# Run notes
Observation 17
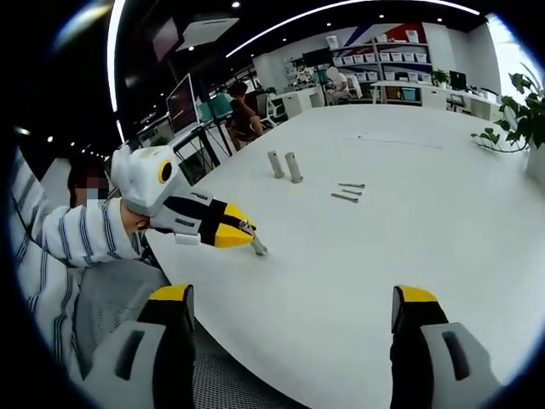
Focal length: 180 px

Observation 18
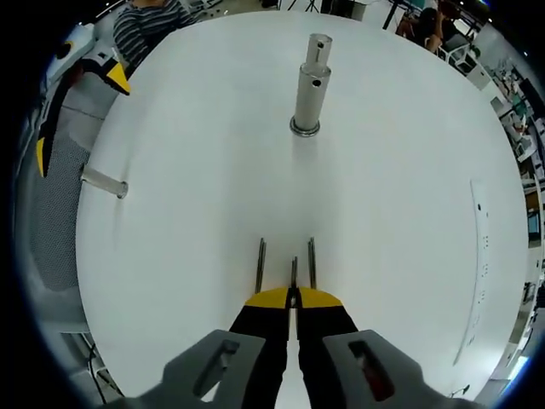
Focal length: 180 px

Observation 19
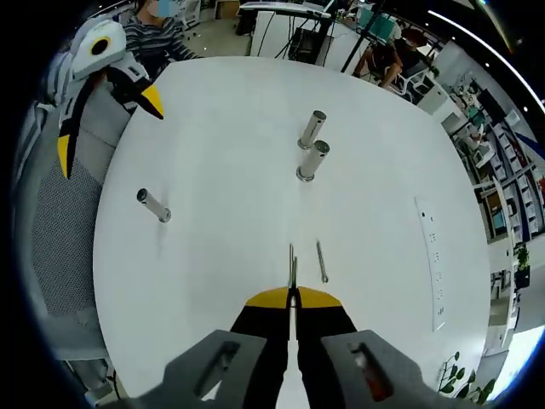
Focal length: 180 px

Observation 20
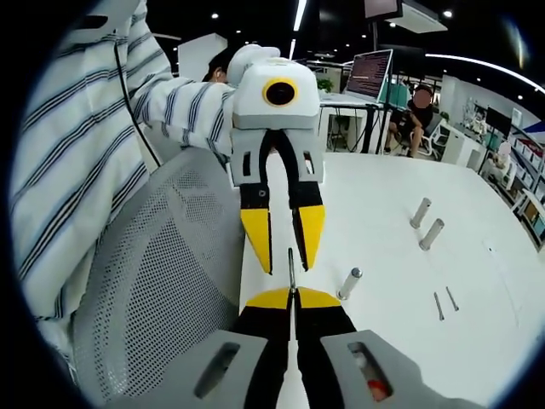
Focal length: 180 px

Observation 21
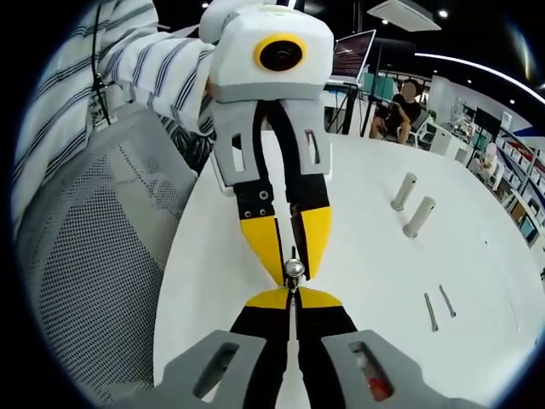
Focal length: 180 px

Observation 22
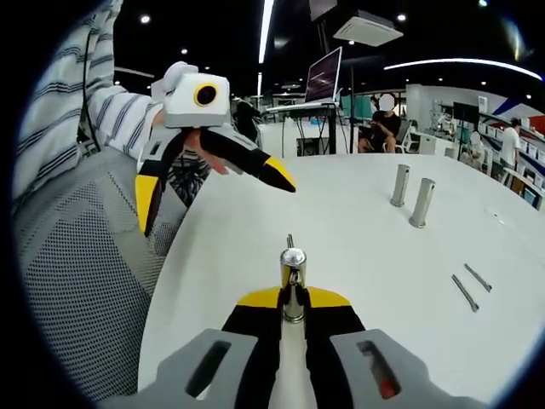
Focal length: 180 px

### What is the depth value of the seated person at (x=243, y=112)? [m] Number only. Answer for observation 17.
2.020

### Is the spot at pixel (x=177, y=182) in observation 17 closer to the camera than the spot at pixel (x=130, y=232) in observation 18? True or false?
False.

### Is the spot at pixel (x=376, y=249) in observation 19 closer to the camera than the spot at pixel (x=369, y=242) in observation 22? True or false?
False.

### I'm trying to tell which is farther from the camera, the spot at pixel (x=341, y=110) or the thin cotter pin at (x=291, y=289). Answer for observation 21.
spot at pixel (x=341, y=110)

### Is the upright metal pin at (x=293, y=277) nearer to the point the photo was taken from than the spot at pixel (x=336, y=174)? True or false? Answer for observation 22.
True.

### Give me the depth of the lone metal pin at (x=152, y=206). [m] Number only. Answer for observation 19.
0.148

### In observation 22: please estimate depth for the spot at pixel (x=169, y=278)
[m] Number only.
0.150

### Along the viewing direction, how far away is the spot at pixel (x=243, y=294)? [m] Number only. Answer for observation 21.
0.155

